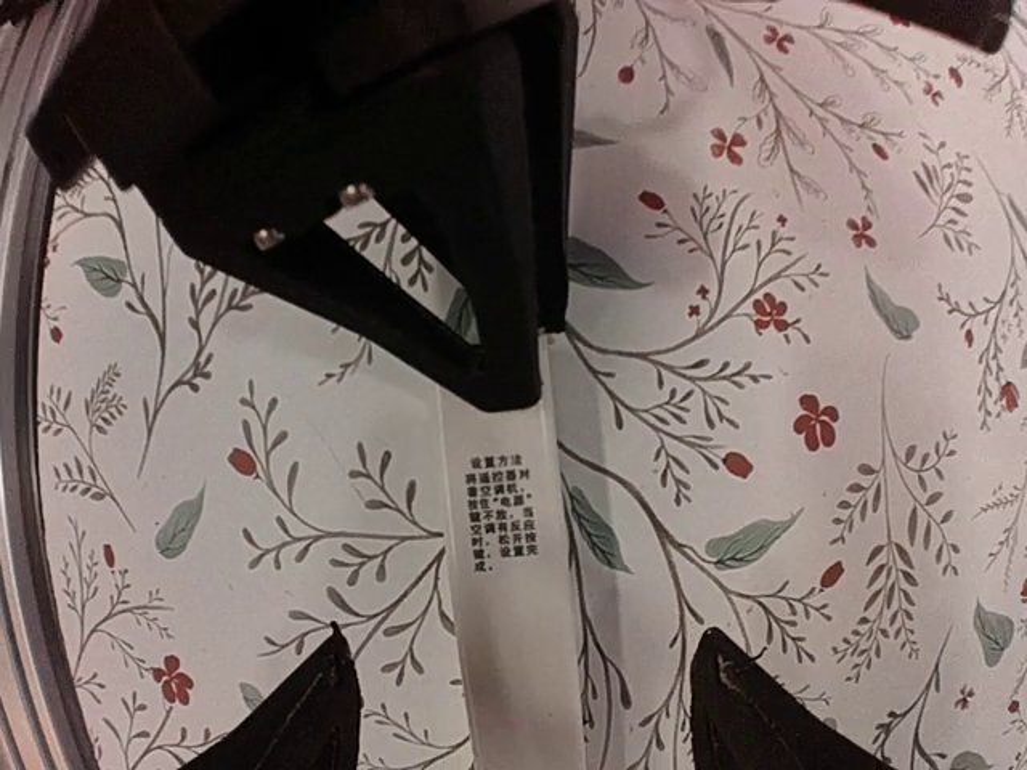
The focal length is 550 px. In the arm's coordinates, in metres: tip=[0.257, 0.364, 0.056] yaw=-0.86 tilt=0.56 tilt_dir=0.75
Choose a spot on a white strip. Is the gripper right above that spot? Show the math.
White strip: at (515, 613)
Where the gripper would land: (525, 619)
Gap right in the picture ≈ -0.003 m
Gap up in the picture ≈ 0.001 m
Picture right, in the arm's axes = (cos(yaw), sin(yaw)) = (cos(-0.86), sin(-0.86)) = (0.652, -0.758)
Picture up, in the arm's axes = (-sin(yaw), cos(yaw)) = (0.758, 0.652)
Move = gap right × picture right + gap up × picture up = -0.003 × (0.652, -0.758) + 0.001 × (0.758, 0.652) = (-0.001, 0.003) m
New position = tip + move = (0.257, 0.364) + (-0.001, 0.003) = (0.256, 0.367) m
Distance to move = √((-0.001)² + 0.003²) = 0.003 m
Lined up (within 0.02 m)? 0.003 < 0.02, so yes
